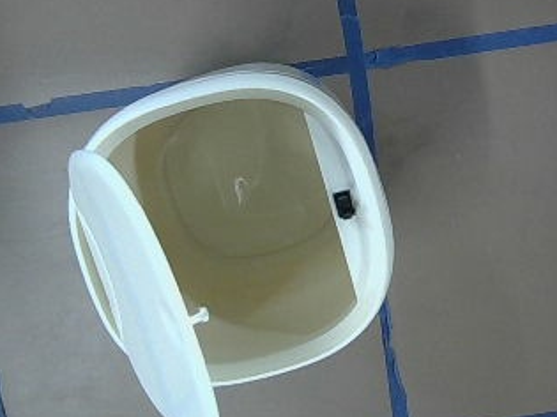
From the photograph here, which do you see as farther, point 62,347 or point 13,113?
point 62,347

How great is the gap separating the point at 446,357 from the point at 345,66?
191 millimetres

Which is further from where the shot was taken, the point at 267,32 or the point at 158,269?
the point at 267,32

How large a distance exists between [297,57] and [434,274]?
6.06 inches

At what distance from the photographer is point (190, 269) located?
0.473 meters

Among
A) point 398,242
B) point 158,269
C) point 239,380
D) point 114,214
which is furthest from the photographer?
point 398,242

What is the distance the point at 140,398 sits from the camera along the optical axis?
0.520m

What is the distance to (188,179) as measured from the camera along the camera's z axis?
47.9cm

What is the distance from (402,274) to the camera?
492 mm

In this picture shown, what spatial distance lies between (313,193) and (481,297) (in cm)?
12.2

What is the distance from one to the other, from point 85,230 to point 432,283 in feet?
0.750

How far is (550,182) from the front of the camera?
47.3 centimetres

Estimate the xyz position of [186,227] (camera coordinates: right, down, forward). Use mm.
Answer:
(-53, 11, 485)

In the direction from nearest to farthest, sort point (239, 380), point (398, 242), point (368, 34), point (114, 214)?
point (114, 214) → point (239, 380) → point (368, 34) → point (398, 242)

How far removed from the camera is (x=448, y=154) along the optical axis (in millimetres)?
471

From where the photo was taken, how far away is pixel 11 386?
52.1 cm

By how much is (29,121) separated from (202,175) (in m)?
0.102

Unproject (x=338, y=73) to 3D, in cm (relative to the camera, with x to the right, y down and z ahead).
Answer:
(3.4, -7.7, 46.1)

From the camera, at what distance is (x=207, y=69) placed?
0.464 metres

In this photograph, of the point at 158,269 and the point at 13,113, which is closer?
the point at 158,269

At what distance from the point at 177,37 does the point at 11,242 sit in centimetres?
15.7

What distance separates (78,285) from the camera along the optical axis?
50.2 cm

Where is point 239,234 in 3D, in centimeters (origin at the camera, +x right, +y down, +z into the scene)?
(-2.3, 1.5, 48.6)
